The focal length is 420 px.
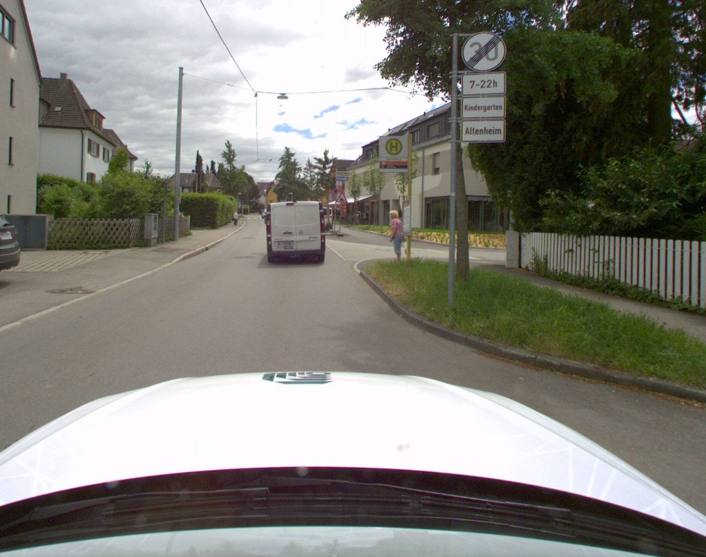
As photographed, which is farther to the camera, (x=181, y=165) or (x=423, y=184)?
(x=423, y=184)

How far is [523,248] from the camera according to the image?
42.6ft

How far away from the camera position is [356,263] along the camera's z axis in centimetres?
1294

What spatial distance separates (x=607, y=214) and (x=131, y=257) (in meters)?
12.7

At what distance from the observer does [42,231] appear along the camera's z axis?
13.4 m

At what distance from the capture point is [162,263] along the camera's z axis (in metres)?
12.7

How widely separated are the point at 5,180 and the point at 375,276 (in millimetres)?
18703

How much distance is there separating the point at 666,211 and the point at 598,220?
167 cm

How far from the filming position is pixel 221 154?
70.8m

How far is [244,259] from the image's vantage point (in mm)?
14270

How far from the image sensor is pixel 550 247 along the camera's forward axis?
11055 mm

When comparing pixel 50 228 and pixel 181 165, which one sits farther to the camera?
pixel 181 165

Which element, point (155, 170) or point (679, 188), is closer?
point (679, 188)

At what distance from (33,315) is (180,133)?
1549cm

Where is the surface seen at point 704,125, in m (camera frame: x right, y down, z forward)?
(6.09, -2.73, 8.06)

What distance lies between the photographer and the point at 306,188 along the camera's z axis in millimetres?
76896

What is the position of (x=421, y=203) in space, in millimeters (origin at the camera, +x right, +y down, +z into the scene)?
(5578, -6494, 36673)

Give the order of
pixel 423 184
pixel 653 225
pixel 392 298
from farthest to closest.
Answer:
pixel 423 184 → pixel 653 225 → pixel 392 298

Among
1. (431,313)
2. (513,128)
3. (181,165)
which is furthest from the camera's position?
(181,165)

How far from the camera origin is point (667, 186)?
8224mm

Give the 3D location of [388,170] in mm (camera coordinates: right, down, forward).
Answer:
(832, -2694, 10537)

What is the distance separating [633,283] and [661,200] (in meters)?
1.56

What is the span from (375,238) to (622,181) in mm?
18726
